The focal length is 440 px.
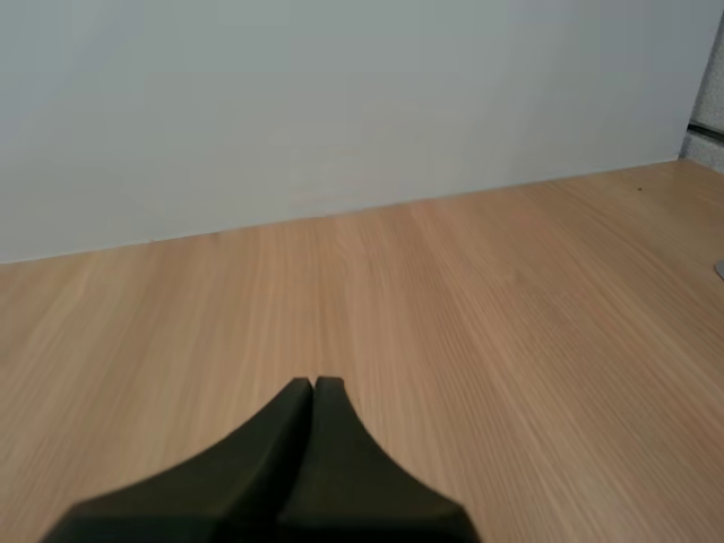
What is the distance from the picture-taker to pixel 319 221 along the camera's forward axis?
1.565ft

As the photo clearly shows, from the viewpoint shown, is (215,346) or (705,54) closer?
(215,346)

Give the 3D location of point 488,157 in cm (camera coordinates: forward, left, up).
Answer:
(47.9, -13.5, 13.0)

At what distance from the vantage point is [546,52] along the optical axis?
425 mm

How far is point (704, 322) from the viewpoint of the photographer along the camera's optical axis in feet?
0.974

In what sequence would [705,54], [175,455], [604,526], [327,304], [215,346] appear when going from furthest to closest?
[705,54] > [327,304] > [215,346] > [175,455] > [604,526]

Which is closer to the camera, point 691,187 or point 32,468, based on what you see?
point 32,468

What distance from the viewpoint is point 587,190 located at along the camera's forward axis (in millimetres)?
472

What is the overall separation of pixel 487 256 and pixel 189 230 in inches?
12.42

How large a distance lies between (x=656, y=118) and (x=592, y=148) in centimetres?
7.4

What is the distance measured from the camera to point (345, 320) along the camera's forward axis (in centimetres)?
33.9

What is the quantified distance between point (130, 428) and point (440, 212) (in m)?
0.341

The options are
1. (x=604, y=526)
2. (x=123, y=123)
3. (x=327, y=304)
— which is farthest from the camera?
(x=123, y=123)

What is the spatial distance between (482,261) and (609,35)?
26.3 cm

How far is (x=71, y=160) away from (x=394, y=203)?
32.6 centimetres

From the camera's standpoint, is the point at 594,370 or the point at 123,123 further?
the point at 123,123

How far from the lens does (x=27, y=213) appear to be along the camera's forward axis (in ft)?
1.454

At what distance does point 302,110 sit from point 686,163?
1.434 ft

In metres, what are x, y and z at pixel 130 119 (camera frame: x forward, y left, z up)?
(0.405, 0.218, 0.146)

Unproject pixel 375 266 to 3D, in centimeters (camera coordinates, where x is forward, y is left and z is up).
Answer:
(39.6, -0.9, 0.9)

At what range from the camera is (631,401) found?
253mm

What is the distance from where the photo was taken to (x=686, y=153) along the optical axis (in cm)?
50.7

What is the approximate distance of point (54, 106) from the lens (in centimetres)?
38.9
